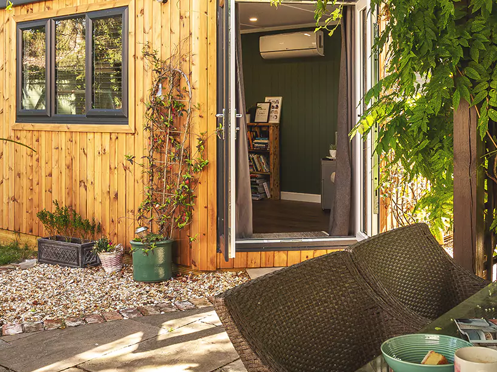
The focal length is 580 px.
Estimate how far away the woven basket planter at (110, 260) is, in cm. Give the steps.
Edges: (98, 257), (123, 248)
Actual size ~ 22.6 cm
Size in the image = sqrt((123 - 98)**2 + (257 - 248)**2) = 27 px
Distance = focal length * actual size / size in the image = 580 * 22.6 / 27 = 485.5 cm
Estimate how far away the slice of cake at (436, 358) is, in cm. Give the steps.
Edges: (421, 361), (449, 362)
Actual size ~ 5.4 cm
Size in the image = sqrt((449 - 421)**2 + (362 - 361)**2) = 28 px
Distance = focal length * actual size / size in the image = 580 * 5.4 / 28 = 111.9 cm
